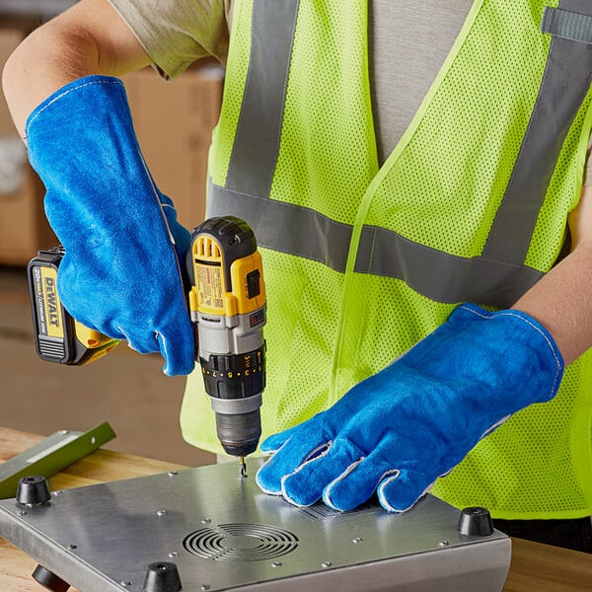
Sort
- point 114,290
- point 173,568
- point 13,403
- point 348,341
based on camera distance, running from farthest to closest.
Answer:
point 13,403 > point 348,341 > point 114,290 > point 173,568

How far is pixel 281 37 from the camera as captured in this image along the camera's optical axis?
2229 mm

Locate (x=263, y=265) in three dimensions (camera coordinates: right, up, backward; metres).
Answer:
(-0.04, 0.04, -2.42)

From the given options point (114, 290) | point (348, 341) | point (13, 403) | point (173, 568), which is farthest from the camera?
point (13, 403)

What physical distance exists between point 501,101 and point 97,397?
4433 mm

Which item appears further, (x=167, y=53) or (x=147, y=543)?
(x=167, y=53)

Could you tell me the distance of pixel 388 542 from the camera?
178cm

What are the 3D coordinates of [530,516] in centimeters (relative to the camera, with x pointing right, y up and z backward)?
(32, -30, -239)

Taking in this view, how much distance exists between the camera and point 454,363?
2.01 metres

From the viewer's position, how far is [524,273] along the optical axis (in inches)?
89.2

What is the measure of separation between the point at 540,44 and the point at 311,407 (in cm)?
60

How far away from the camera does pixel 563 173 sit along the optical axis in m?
2.18

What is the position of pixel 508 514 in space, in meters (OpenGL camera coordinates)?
(0.29, -0.30, -2.37)

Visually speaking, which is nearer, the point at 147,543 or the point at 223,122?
the point at 147,543

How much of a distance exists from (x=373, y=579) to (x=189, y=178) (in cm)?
516

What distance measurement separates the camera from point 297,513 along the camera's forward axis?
74.6 inches

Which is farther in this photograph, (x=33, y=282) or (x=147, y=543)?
(x=33, y=282)

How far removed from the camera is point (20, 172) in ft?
23.9

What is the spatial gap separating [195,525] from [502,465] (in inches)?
24.7

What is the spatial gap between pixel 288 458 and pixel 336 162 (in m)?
0.49

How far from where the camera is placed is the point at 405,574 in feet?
5.66

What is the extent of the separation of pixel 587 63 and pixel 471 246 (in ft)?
0.95

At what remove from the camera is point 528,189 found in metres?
2.19
